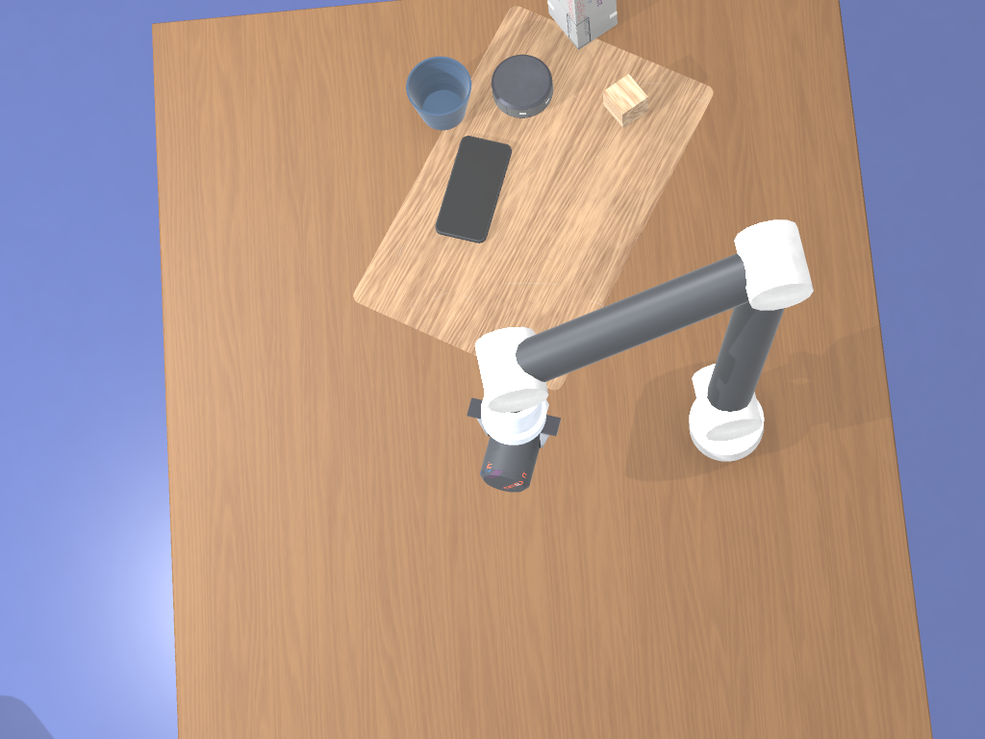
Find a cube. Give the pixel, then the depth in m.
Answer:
(625, 101), 4.140 m

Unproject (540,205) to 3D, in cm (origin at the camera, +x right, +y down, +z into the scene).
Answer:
(6.6, -22.6, 414.4)

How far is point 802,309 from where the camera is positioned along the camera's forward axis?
160.08 inches

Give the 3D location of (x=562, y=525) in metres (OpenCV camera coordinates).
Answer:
(0.092, 0.207, 3.982)

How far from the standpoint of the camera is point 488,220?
413.2 cm

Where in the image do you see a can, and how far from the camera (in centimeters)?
(522,86), 416.9 centimeters

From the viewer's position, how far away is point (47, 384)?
15.979 ft

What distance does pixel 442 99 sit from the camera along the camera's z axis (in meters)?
4.205

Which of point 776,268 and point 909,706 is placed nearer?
point 776,268

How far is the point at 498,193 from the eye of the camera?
4146 mm

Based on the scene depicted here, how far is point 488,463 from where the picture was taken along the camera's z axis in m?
3.865

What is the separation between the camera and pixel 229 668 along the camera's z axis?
394.4cm

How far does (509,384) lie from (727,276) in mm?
310

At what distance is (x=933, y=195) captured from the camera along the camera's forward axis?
4.884m

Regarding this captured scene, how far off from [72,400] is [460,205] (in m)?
0.994

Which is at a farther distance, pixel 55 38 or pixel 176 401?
pixel 55 38

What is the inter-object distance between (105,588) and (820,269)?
1334 millimetres

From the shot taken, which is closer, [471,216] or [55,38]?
[471,216]

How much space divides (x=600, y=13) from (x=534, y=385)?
2.446 ft
